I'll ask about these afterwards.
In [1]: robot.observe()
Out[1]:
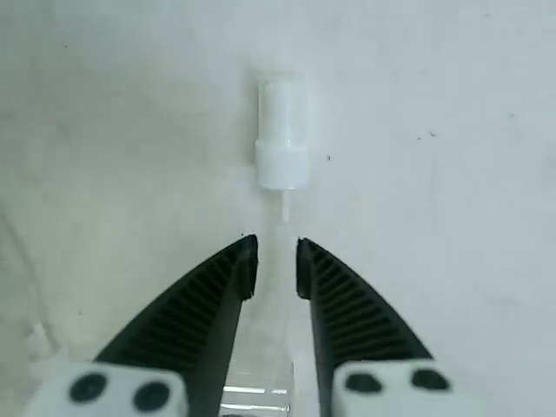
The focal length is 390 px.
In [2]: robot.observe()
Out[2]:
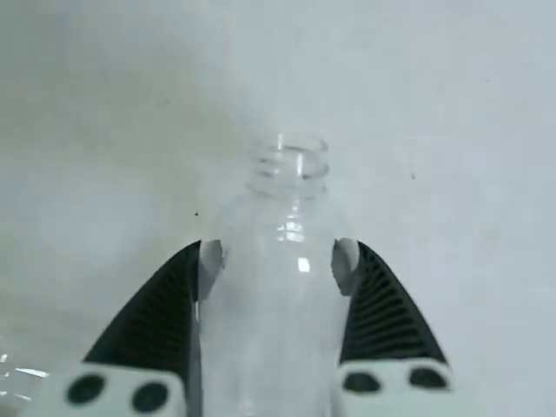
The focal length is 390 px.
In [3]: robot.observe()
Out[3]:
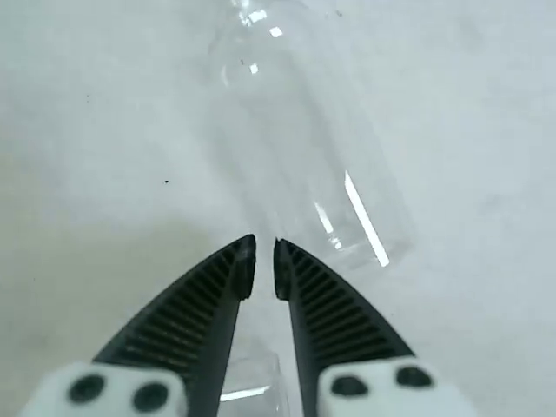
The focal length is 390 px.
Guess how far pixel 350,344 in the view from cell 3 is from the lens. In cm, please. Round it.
around 9 centimetres

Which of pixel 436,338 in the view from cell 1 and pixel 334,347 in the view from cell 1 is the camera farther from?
pixel 436,338 in the view from cell 1

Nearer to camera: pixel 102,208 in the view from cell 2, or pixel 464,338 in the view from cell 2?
pixel 102,208 in the view from cell 2

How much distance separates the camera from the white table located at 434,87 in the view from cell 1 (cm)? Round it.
around 15 centimetres

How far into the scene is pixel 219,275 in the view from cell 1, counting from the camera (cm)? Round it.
around 12 centimetres

